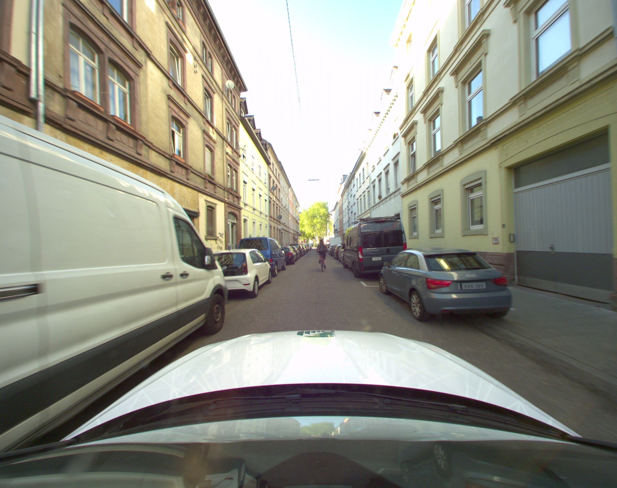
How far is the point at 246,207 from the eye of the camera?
2059cm

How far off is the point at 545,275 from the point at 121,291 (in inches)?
343

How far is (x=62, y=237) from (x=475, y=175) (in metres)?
10.3

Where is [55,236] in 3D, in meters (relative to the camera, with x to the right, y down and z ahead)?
(-1.83, -0.04, 1.64)

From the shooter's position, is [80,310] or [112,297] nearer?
[80,310]

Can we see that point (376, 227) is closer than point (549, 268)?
No

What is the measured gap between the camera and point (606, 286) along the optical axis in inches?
183

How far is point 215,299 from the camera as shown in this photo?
425 cm

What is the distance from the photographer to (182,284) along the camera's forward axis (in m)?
3.15

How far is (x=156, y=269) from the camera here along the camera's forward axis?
2642 millimetres

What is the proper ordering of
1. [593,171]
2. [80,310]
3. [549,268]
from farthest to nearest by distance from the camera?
1. [549,268]
2. [593,171]
3. [80,310]

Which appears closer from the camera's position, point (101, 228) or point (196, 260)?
point (101, 228)

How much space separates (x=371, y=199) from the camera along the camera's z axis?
2389 centimetres

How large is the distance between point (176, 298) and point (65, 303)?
1.36 m

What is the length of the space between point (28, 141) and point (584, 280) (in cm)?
881

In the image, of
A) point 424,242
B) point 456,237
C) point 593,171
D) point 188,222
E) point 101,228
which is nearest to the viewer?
point 101,228

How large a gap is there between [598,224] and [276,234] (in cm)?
3202

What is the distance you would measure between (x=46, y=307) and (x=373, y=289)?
24.1 feet

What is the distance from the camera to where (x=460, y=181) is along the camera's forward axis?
30.1ft

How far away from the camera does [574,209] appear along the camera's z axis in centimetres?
529

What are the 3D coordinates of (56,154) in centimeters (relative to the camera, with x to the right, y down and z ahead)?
(-192, -65, 173)

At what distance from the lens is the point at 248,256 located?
271 inches

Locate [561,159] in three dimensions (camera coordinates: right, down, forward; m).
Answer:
(5.94, -1.97, 5.52)
